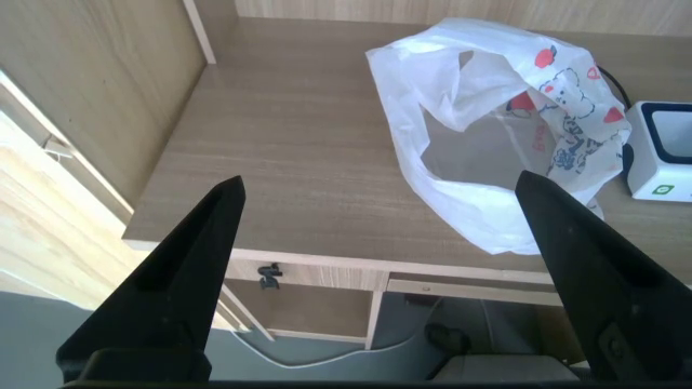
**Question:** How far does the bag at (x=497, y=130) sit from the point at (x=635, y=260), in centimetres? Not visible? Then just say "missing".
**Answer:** around 45.5 centimetres

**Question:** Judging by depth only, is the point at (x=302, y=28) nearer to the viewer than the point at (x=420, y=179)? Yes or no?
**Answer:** no

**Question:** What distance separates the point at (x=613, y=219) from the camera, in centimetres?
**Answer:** around 43.0 centimetres

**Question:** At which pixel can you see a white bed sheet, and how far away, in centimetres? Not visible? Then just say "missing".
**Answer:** missing

